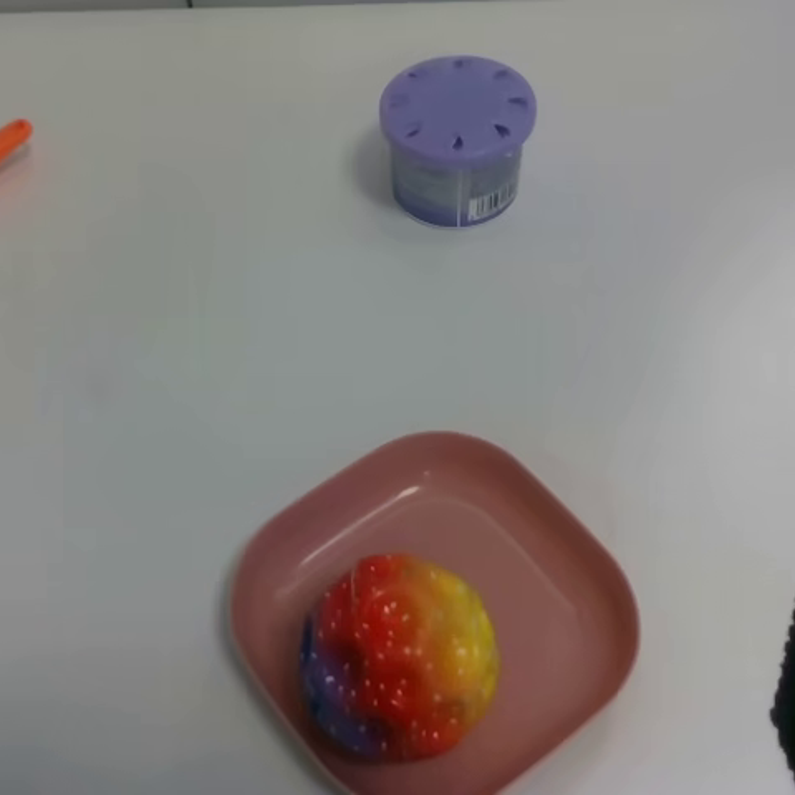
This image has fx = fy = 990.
Query: how much to nudge the hand left or right for the pink tray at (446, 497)
a. 3.7 cm right b. 3.7 cm left
Result: a
Query: What forward advance puts the fingertips level with the pink tray?
a. 26.9 cm b. 13.5 cm
Result: a
Query: How much should the hand move in the plane at right angles to the fingers to point right at the ball?
a. 1.1 cm right; 12.2 cm up b. 1.1 cm right; 12.2 cm down
Result: b
Query: What forward advance puts the fingertips level with the ball?
a. 8.0 cm b. 3.9 cm c. 16.2 cm d. 33.1 cm
Result: c
